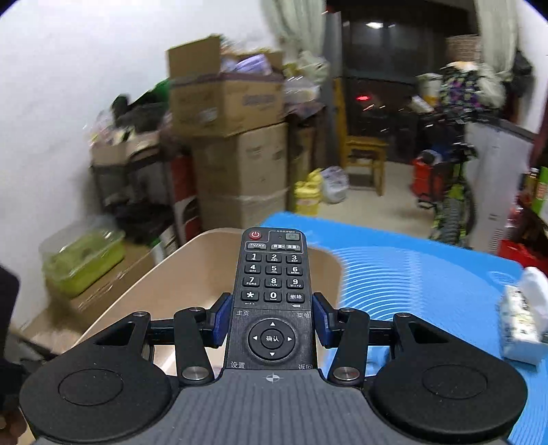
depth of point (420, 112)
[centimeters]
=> Maybe 109.2 cm.
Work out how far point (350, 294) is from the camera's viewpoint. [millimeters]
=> 401 mm, roughly.
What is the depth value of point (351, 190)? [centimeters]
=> It's roughly 205.7 cm from the lens.
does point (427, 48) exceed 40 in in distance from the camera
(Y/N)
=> Y
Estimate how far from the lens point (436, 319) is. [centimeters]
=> About 33.3 cm from the camera.
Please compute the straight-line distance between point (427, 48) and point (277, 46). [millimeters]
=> I get 1941 mm.
